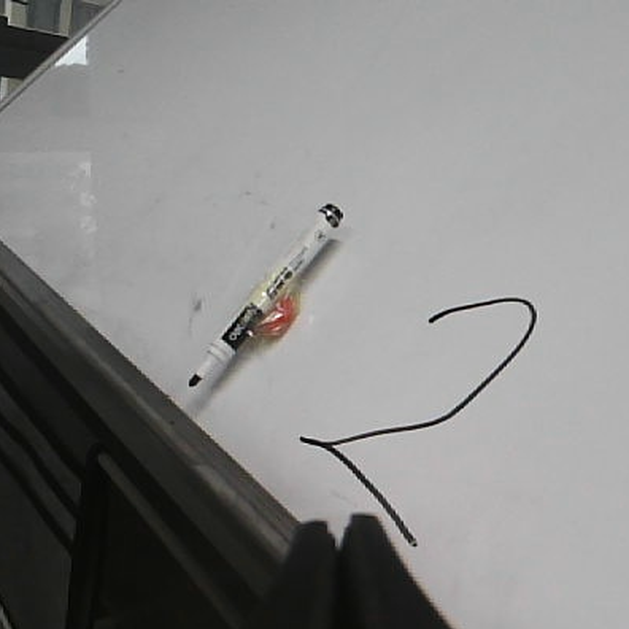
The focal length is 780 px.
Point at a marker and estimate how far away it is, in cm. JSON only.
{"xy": [310, 245], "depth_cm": 45.9}
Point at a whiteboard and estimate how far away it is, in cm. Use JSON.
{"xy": [628, 517], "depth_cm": 30.4}
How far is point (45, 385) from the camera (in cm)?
66.8
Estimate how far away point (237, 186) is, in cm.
56.9
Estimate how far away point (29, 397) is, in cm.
70.2
